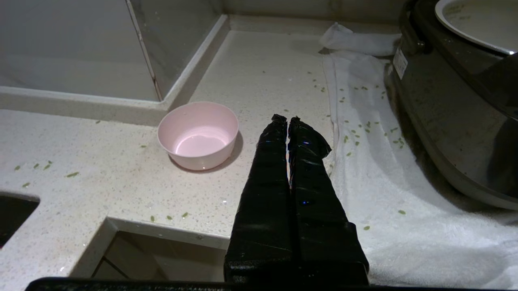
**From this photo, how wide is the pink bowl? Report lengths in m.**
0.115 meters

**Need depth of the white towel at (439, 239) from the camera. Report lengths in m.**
0.317 meters

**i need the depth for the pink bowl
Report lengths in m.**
0.440 meters

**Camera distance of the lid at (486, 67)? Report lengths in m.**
0.282 meters

